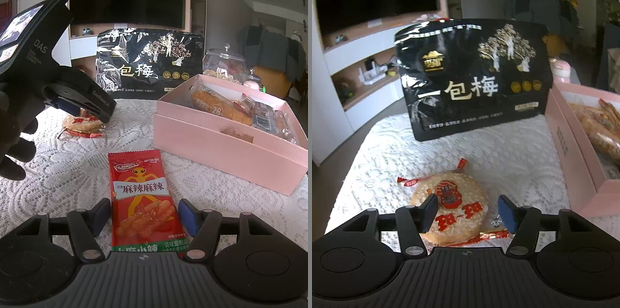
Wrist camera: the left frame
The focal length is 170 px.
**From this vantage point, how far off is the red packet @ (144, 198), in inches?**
5.6

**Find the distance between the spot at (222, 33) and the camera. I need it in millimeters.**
2427

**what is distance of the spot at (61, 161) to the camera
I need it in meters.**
0.214

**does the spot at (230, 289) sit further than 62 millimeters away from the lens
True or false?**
False

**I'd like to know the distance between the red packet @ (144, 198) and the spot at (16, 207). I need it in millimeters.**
146

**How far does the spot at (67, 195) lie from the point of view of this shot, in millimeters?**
171

